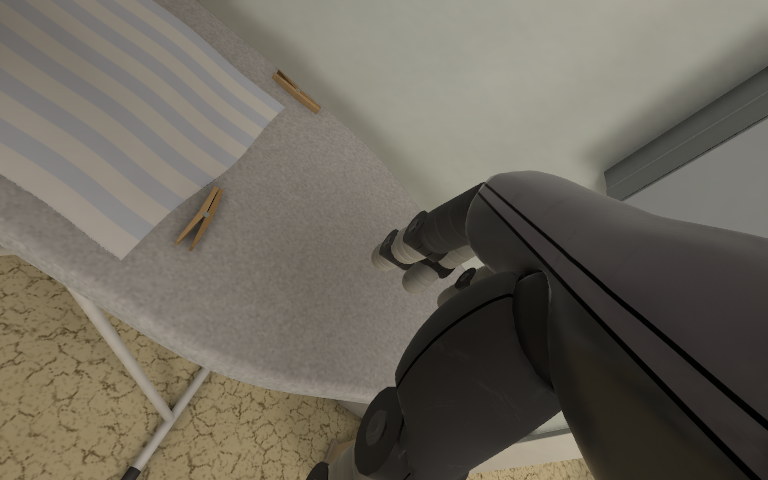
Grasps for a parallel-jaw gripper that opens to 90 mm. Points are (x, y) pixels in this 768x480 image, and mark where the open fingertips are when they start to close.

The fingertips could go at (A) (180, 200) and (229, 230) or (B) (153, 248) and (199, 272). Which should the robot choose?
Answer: A

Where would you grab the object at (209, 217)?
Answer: [[184, 209], [221, 228]]

